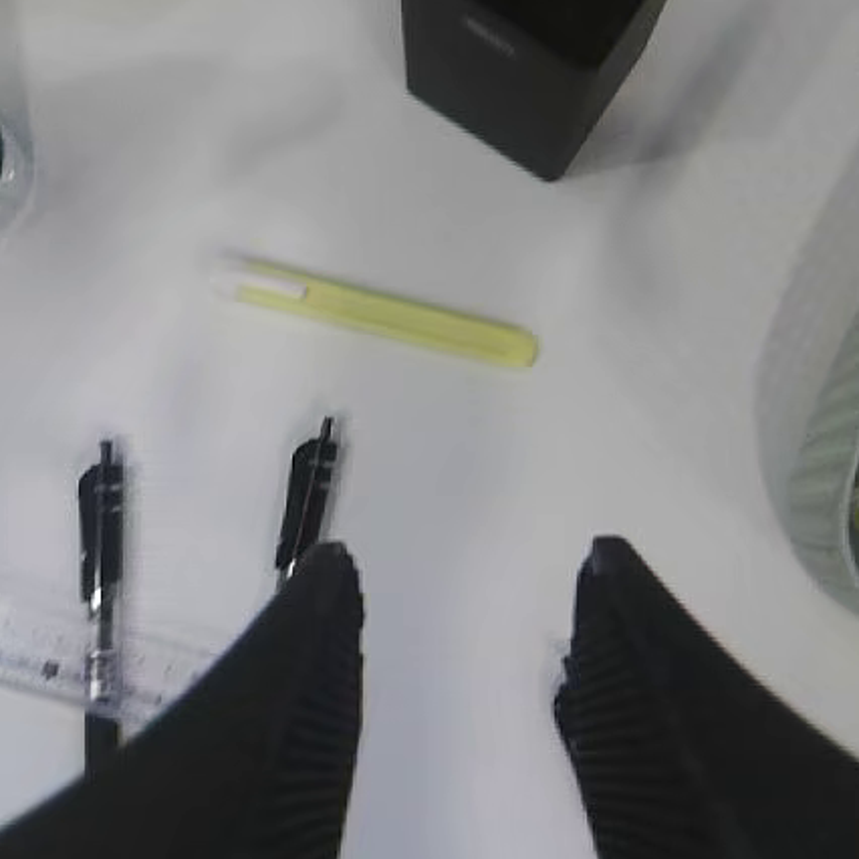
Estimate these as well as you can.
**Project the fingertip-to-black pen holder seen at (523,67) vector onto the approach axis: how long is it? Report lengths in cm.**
about 23 centimetres

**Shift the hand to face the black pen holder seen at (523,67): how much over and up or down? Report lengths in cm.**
2 centimetres to the right, then 3 centimetres up

